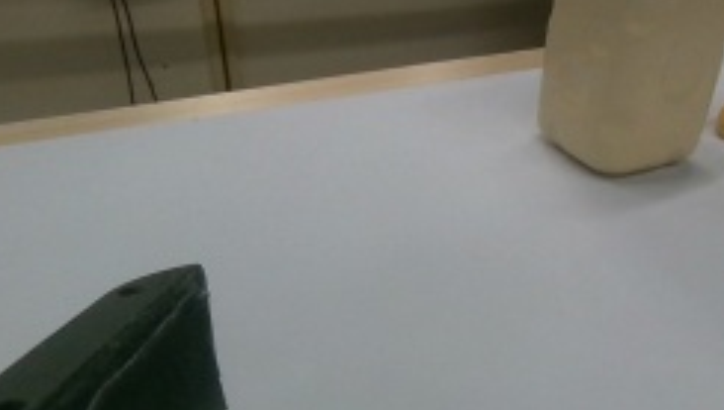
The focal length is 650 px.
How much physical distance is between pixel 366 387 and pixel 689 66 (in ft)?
0.804

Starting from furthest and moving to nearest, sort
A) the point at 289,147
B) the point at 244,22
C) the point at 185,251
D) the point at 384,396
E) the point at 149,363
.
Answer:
the point at 244,22 → the point at 289,147 → the point at 185,251 → the point at 384,396 → the point at 149,363

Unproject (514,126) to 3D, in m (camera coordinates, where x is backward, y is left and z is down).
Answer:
(-0.425, -0.102, -0.052)

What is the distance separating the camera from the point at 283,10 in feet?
5.185

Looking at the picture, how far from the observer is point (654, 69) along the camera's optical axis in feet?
1.064

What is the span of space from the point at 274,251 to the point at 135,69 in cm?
129.3

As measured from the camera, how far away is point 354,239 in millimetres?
314

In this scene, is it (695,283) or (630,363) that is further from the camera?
(695,283)

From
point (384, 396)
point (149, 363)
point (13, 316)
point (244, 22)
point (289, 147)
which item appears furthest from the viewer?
point (244, 22)

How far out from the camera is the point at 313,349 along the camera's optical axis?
0.250 metres

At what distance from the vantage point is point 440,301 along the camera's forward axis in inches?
10.69

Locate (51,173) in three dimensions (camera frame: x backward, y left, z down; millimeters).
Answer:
(-373, 165, -16)

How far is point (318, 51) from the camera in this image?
1.664 m

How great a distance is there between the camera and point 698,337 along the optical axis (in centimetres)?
24.6

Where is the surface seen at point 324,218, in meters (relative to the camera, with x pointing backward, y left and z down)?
(-0.330, 0.018, 0.007)

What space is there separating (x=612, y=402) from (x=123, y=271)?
21.2 centimetres

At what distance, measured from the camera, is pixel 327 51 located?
167.4 centimetres

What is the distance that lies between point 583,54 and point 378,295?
0.179m

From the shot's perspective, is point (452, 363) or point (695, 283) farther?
point (695, 283)

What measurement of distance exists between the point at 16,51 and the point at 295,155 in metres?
1.197

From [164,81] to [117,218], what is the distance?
1260 millimetres

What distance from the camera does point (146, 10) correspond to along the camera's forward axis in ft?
4.740

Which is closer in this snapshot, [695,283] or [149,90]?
[695,283]
